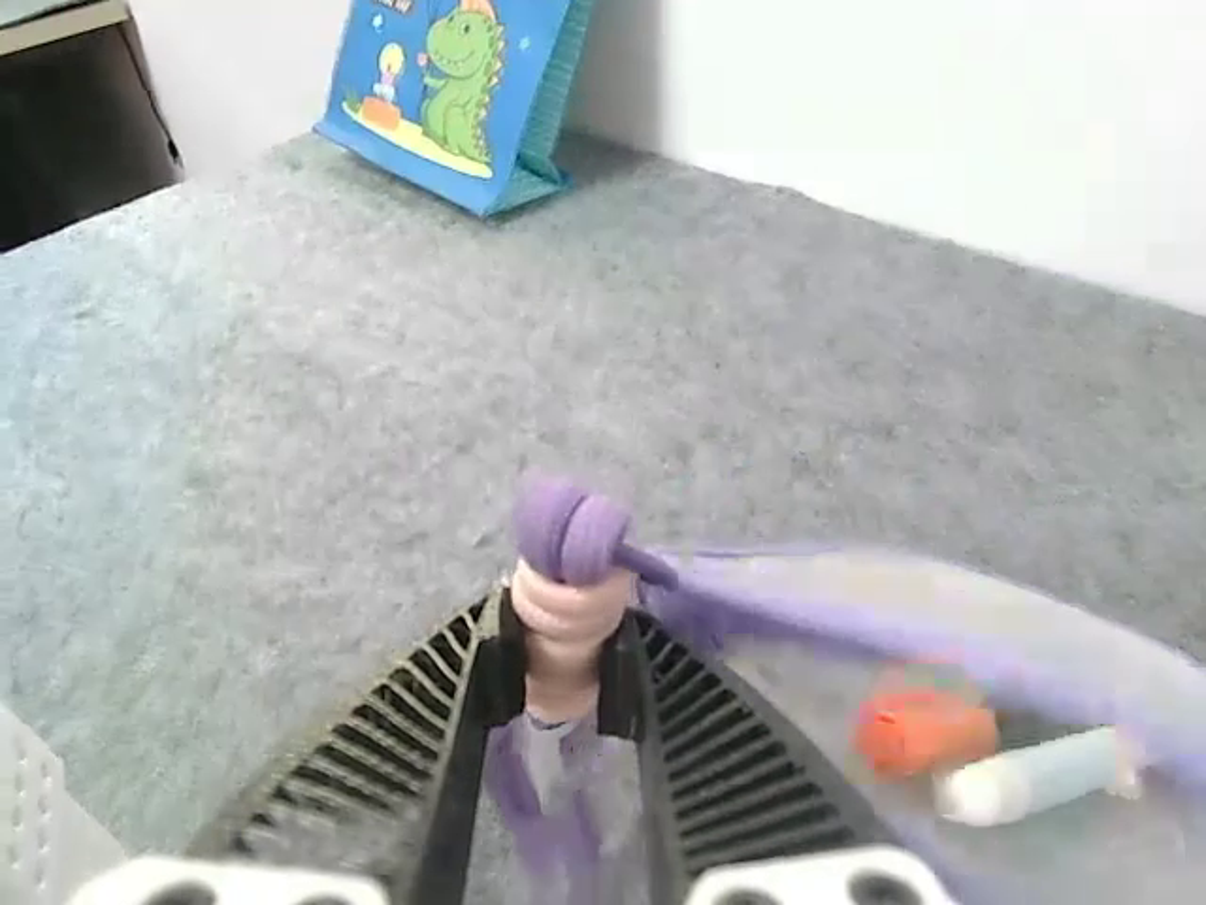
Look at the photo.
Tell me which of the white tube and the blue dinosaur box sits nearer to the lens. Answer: the white tube
